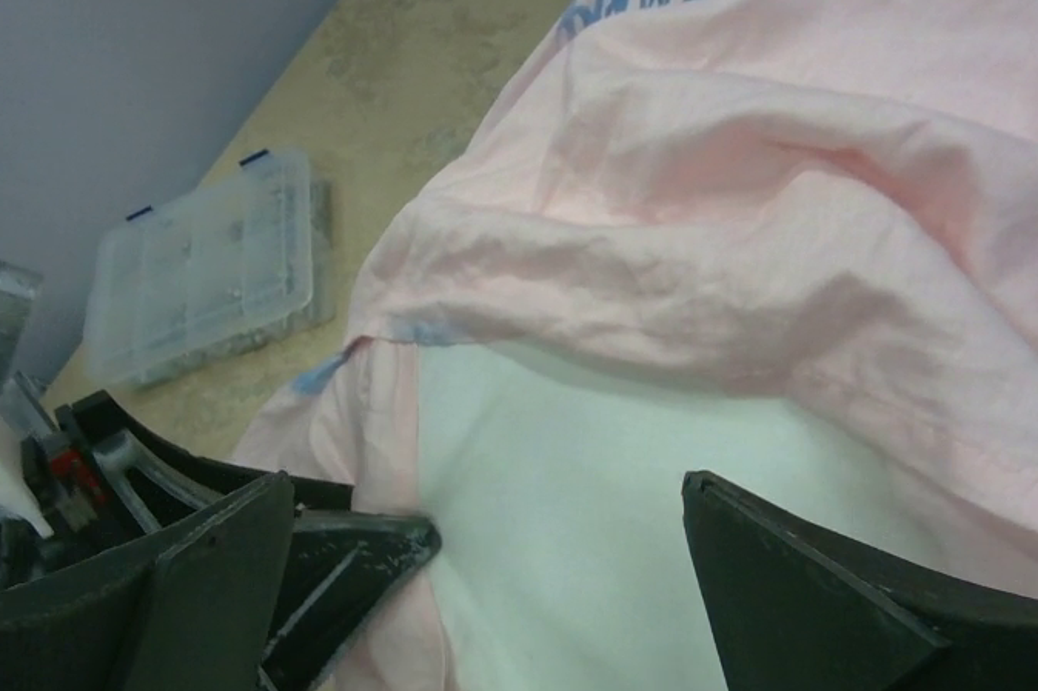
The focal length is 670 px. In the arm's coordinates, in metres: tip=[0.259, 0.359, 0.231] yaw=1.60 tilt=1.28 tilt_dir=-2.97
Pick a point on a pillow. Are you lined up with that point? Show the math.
Pillow: pixel (572, 516)
Spot straight below the gripper: (588, 546)
Offset right in the picture ≈ -0.005 m
Offset up in the picture ≈ 0.010 m
Picture right, in the arm's axes = (cos(yaw), sin(yaw)) = (cos(1.60), sin(1.60)) = (-0.029, 1.000)
Picture up, in the arm's axes = (-sin(yaw), cos(yaw)) = (-1.000, -0.029)
Move = offset right * picture right + offset up * picture up = -0.005 * (-0.029, 1.000) + 0.010 * (-1.000, -0.029) = (-0.010, -0.005) m
Target = tip + move = (0.259, 0.359) + (-0.010, -0.005) = (0.249, 0.354) m
Distance to move = sqrt((-0.010)^2 + (-0.005)^2) = 0.011 m
Lined up (within 0.02 m)? 0.011 < 0.02, so yes
